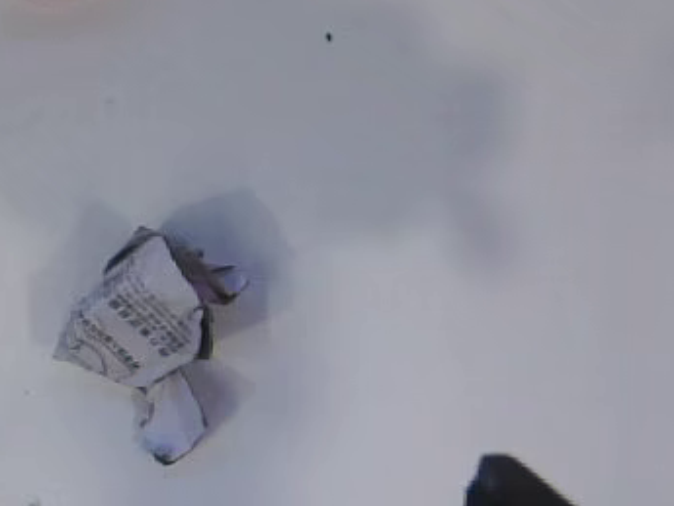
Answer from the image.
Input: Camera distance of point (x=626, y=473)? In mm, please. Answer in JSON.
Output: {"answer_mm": 274}
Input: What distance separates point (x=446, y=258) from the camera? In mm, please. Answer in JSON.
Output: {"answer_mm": 271}
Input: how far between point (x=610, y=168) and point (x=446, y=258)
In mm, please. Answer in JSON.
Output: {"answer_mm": 49}
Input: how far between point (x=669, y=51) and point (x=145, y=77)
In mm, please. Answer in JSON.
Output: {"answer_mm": 140}
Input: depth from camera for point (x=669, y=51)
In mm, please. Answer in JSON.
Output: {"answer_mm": 266}
